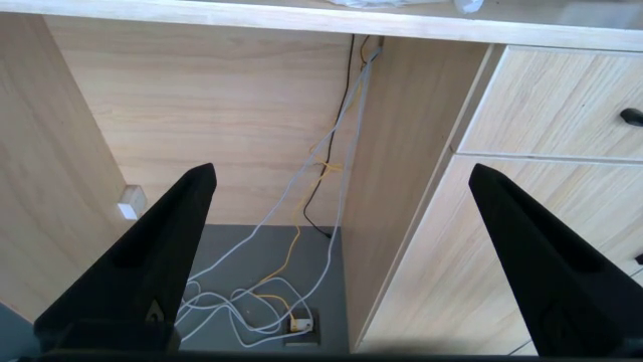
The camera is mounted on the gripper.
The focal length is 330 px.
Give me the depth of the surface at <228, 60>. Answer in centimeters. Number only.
84.0
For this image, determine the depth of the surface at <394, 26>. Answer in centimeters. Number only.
27.8
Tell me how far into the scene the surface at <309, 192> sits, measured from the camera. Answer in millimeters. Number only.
1192
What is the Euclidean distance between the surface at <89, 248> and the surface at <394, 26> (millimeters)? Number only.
1041
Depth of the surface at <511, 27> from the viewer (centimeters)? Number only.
27.4
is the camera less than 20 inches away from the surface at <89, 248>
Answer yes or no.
no
